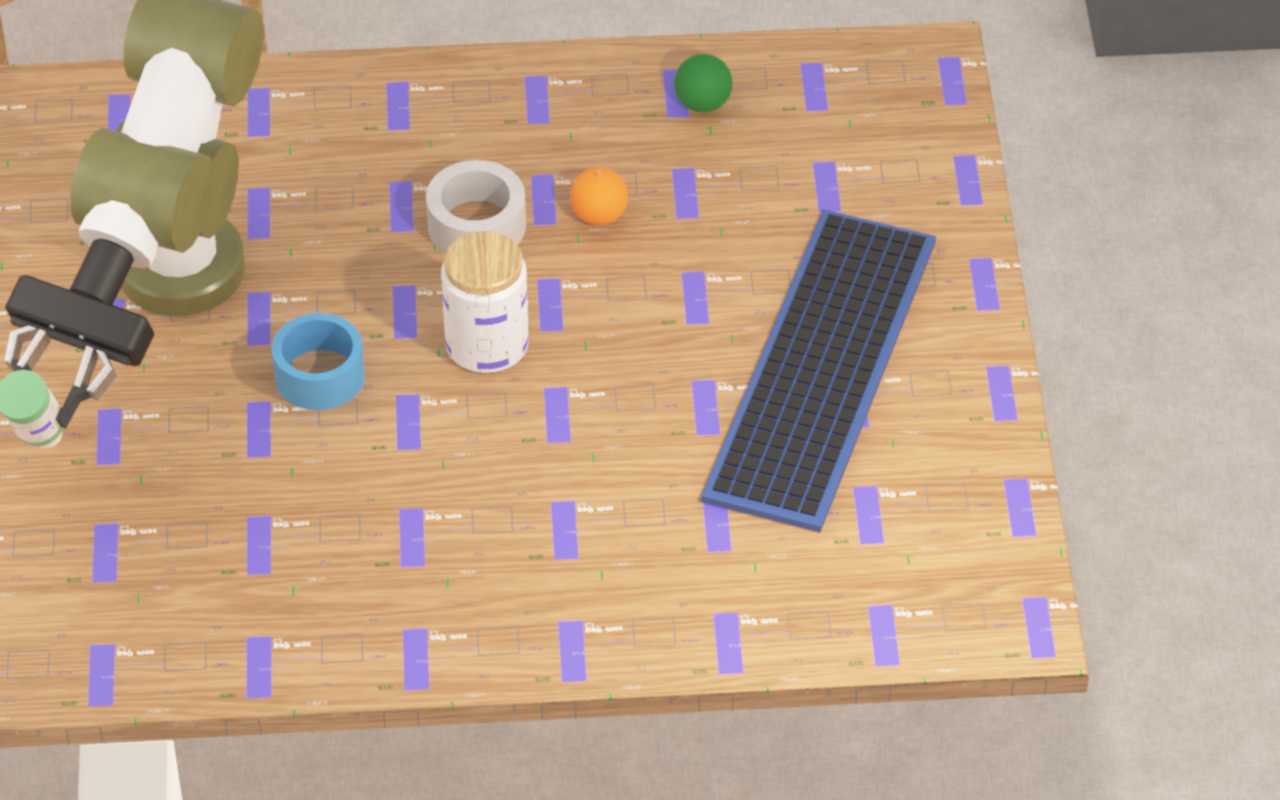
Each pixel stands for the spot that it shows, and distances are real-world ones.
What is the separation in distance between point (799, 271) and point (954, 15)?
5.184ft

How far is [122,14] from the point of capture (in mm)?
5951

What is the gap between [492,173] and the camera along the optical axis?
4499 millimetres

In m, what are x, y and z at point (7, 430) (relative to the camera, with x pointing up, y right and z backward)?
(-0.032, -0.669, -4.320)

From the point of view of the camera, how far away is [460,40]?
5.914 meters

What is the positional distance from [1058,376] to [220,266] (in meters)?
1.472

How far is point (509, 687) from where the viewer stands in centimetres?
409.6

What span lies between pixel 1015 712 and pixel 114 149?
1.507m

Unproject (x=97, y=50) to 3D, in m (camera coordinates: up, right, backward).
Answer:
(0.505, -0.784, -5.902)

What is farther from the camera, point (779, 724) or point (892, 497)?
point (779, 724)

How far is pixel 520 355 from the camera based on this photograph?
14.345ft

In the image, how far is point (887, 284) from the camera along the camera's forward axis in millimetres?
4431

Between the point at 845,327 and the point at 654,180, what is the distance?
31.3cm

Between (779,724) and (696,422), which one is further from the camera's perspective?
(779,724)

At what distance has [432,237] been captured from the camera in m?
4.492

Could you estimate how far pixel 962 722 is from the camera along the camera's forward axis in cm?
510.9

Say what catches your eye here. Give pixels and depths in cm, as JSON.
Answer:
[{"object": "ball", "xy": [703, 83], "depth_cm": 457.9}]
